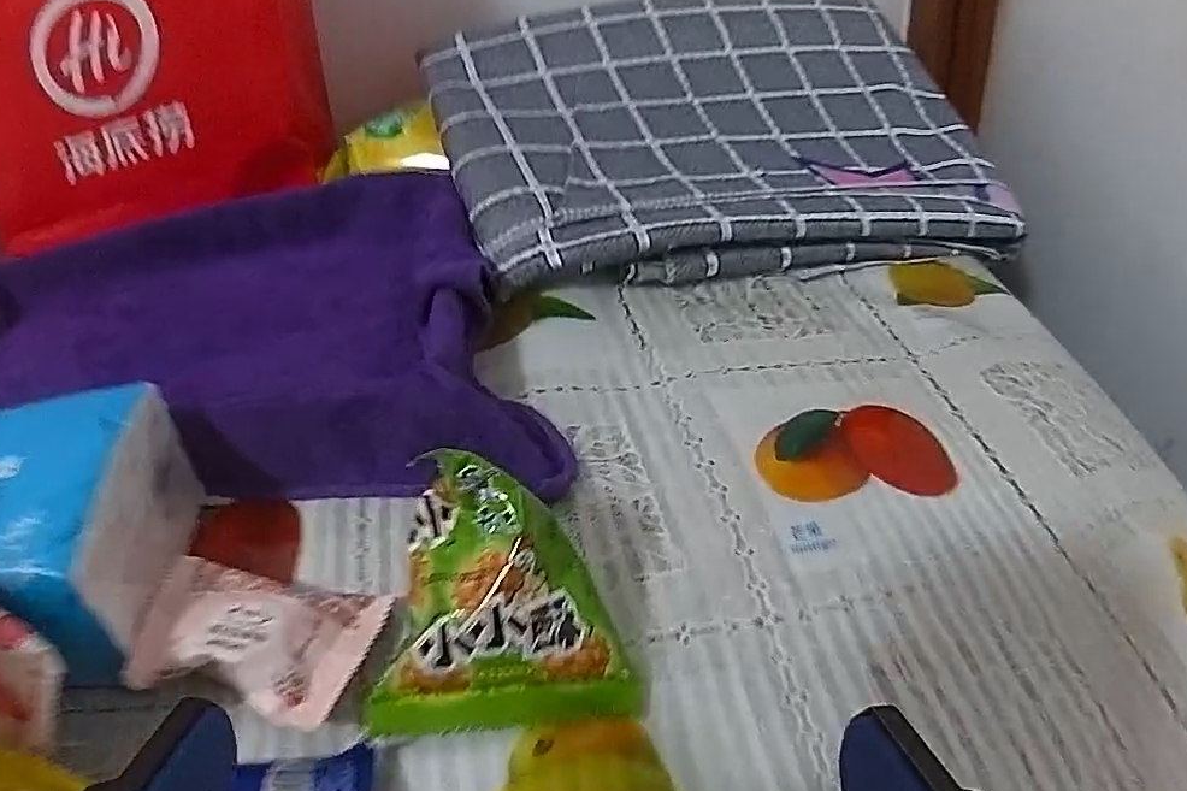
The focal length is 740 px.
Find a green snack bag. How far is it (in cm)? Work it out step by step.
Location: (511, 633)
Edge pixels: (486, 463), (504, 727)
Apparent size = sqrt((504 - 486)^2 + (727 - 463)^2) = 265 px
Physical size: about 7.0 cm
Depth = focal length * physical size / apparent size = 740 * 7.0 / 265 = 19.5 cm
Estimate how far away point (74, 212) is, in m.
0.38
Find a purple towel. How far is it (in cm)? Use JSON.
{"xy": [303, 329], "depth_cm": 33.8}
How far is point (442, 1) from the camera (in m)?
0.42
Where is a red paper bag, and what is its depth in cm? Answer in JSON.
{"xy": [123, 19], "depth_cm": 29.8}
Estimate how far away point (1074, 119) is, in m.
0.37
